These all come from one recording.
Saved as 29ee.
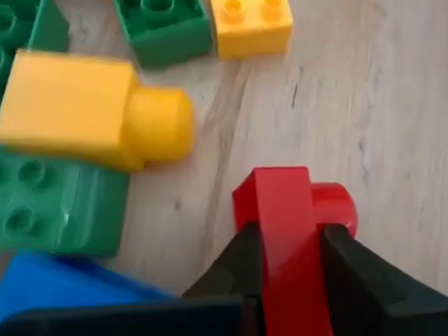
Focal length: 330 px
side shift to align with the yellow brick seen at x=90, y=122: left: 0.064 meters
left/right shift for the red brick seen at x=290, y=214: left: 0.003 meters
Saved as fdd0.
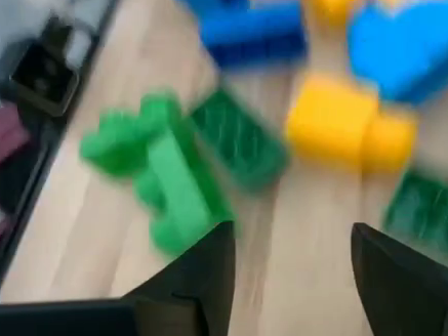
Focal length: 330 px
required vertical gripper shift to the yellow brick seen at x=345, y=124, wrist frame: up: 0.026 meters
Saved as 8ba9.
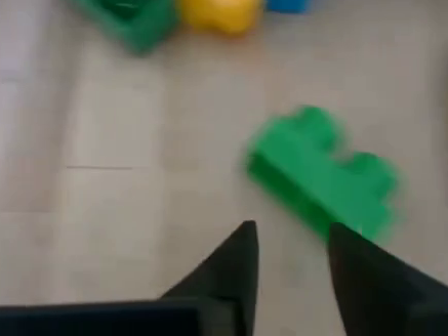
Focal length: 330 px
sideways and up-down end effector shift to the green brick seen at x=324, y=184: right: 0.012 meters; up: 0.009 meters
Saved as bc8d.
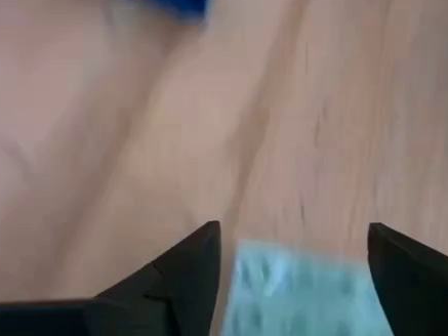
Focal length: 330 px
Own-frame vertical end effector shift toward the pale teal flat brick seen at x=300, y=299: down
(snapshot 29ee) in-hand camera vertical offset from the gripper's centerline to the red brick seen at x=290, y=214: up: 0.012 meters
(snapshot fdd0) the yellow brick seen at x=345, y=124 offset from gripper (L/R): right: 0.026 meters
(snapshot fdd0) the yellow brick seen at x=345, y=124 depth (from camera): 0.150 meters
